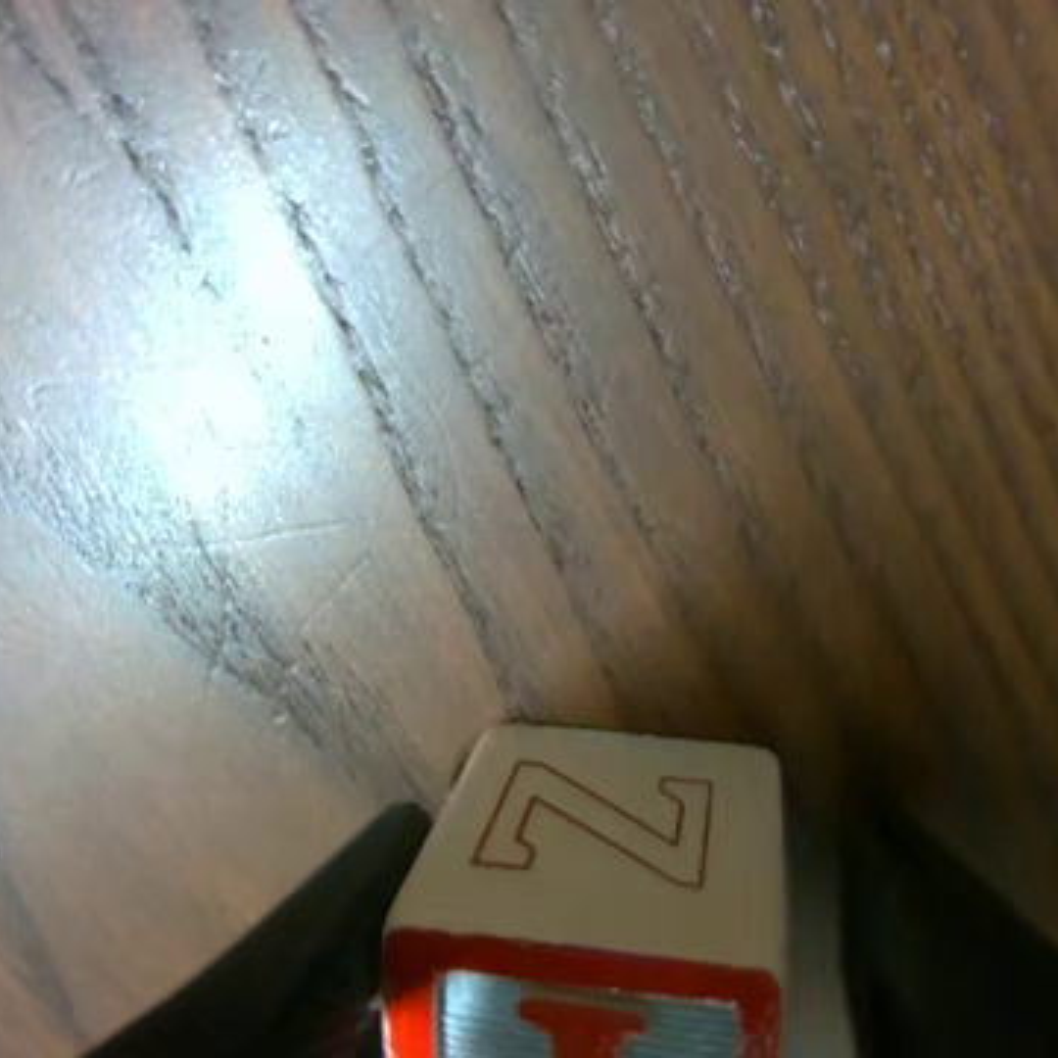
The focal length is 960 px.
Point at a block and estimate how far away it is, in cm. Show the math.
Pixel: (589, 915)
Edge pixels: (401, 891), (783, 891)
Span in pixels = 783 − 401 = 382 px
Real span ≈ 2.9 cm
Depth = focal length × real span ÷ span in pixels = 960 × 2.9 ÷ 382 = 7.3 cm
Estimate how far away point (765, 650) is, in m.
0.091
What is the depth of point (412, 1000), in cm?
7.1
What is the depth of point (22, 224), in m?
0.087
